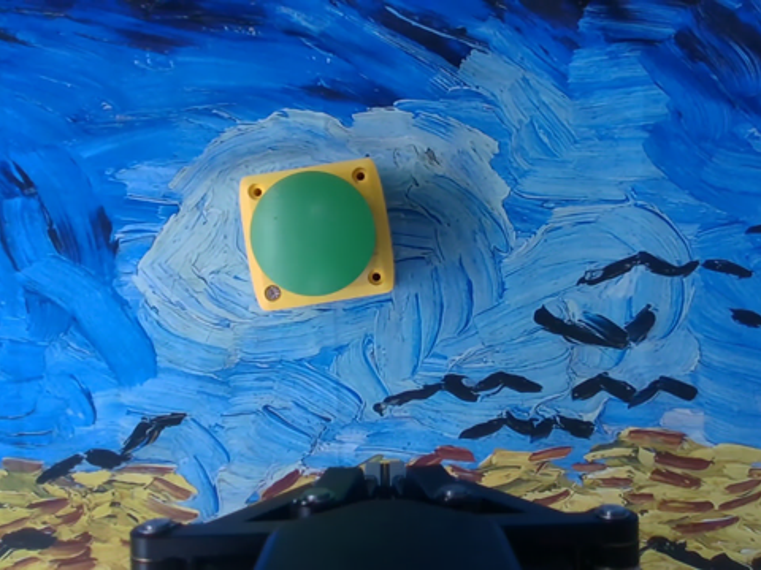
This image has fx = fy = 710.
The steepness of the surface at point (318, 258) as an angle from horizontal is 13°.
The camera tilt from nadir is 1°.
